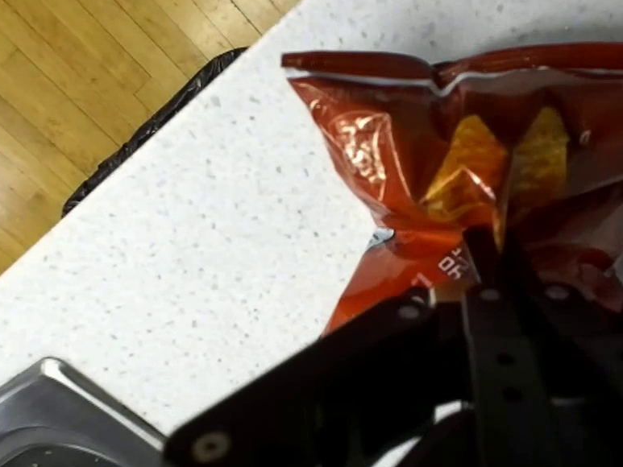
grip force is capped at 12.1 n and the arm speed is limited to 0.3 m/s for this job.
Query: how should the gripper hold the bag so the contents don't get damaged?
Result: pinch it gently, don't squeeze hard
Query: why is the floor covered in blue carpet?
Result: it isn't, the floor looks like light brown wood boards.
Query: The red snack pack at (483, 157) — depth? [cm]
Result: 14.4
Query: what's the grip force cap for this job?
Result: the grip force is capped at 12.1 n.
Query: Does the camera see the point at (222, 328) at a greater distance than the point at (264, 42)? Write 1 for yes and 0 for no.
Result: 1
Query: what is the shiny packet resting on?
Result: the white speckled countertop
